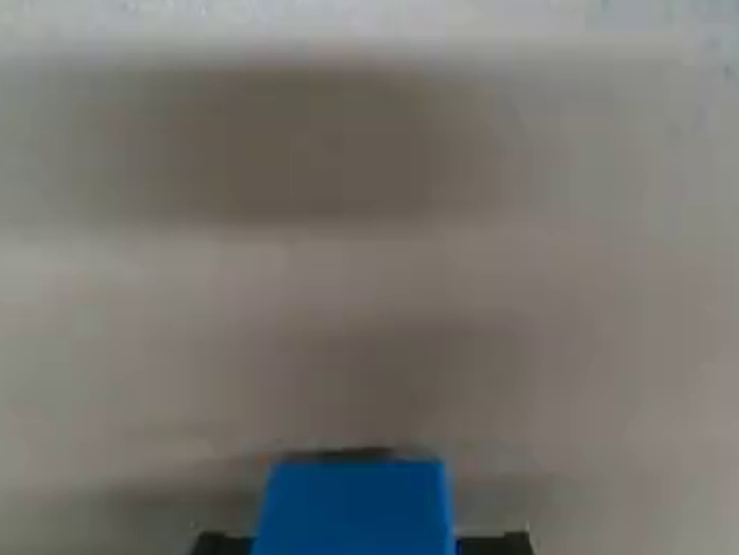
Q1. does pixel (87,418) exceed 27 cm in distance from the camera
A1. no

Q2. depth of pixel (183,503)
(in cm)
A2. about 17.3 cm

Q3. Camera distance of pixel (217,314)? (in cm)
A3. about 16.2 cm

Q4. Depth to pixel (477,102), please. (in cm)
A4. about 15.3 cm

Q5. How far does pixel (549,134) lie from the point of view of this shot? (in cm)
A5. about 15.5 cm

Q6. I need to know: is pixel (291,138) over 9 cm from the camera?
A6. yes

